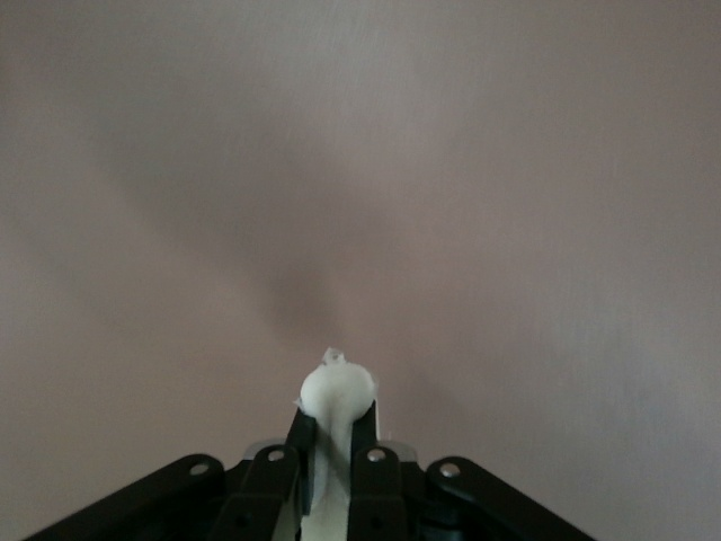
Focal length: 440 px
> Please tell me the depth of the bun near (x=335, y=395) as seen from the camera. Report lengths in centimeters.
About 14 cm
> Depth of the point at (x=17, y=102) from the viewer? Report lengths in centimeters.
About 25 cm
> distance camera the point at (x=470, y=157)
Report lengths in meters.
About 0.22 m
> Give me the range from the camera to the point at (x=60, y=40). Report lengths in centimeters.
About 24 cm
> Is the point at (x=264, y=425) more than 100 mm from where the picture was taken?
Yes
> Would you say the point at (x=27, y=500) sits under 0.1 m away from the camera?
No
